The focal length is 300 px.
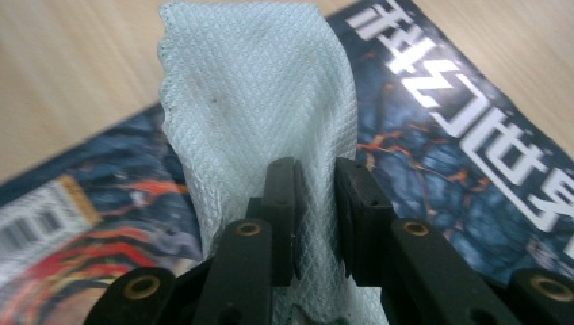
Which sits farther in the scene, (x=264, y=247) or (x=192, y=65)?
(x=192, y=65)

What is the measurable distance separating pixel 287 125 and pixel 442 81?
108mm

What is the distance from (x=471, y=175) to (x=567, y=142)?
0.10m

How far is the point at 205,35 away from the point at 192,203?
0.06 meters

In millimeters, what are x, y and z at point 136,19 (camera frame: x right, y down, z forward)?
(-69, -65, 134)

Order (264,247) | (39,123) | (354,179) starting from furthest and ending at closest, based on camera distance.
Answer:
(39,123), (354,179), (264,247)

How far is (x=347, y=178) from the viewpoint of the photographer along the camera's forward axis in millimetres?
84

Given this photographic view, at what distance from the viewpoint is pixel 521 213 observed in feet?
0.47

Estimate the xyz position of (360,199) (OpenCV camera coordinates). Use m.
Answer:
(0.019, 0.009, 0.074)

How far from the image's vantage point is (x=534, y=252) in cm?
13.5

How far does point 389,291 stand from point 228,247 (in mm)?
40

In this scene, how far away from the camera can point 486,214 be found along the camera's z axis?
13.7cm

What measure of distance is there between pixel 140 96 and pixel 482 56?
0.676ft

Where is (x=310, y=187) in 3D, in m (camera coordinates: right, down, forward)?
(0.007, 0.008, 0.089)

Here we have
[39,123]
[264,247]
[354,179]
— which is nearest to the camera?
[264,247]

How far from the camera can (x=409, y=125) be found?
0.14 meters

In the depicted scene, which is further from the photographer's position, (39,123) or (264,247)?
(39,123)

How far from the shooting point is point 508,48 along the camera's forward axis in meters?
0.20

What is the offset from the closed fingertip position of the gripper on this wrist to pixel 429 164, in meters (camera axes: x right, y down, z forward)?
(0.059, -0.005, 0.027)

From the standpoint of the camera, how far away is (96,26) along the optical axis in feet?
0.42

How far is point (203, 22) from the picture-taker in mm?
98

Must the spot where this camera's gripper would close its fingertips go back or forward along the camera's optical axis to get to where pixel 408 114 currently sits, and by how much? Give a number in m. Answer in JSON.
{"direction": "forward", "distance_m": 0.034}

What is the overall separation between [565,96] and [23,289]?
0.30m

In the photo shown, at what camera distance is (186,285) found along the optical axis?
0.198 ft

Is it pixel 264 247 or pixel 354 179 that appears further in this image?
pixel 354 179

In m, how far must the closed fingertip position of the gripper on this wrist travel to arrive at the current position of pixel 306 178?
0.02

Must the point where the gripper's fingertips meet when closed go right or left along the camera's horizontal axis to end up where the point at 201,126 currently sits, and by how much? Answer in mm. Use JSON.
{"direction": "left", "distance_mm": 36}
